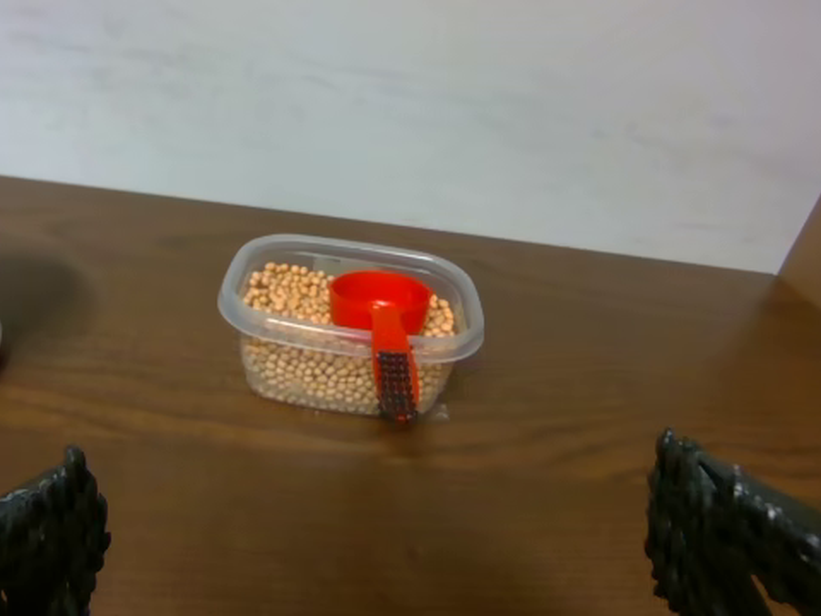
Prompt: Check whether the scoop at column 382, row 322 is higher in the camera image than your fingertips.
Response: yes

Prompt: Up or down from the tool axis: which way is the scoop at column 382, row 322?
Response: down

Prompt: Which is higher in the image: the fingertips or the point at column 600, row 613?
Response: the fingertips

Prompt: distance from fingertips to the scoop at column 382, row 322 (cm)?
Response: 21.9

